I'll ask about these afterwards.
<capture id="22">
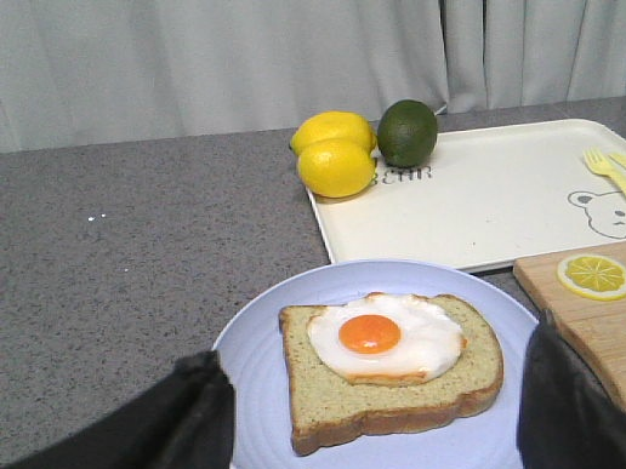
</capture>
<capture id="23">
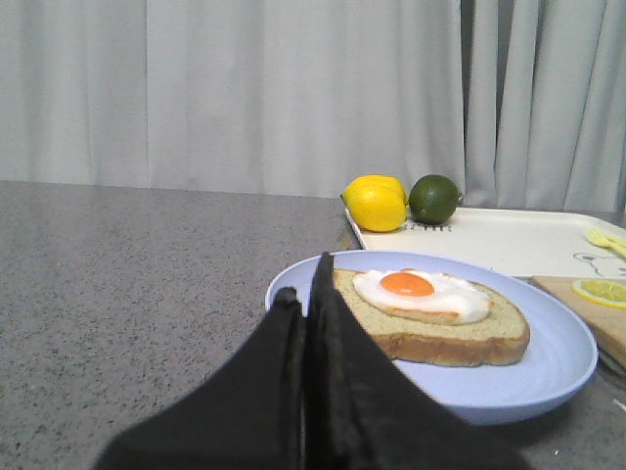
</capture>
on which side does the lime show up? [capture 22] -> right
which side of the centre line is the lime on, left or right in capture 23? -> right
